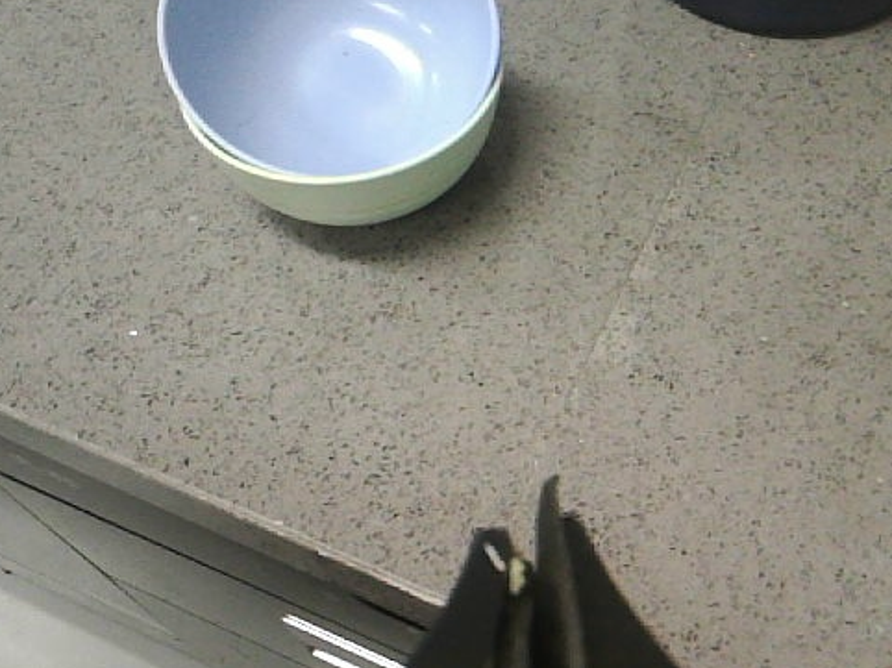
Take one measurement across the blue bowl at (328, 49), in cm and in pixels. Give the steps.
Real size ≈ 13.1 cm
Opposite edges: (160, 50), (498, 50)
Size in the image = 498 - 160 = 338 px
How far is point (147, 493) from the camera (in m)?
0.349
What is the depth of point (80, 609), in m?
1.119
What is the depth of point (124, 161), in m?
0.429
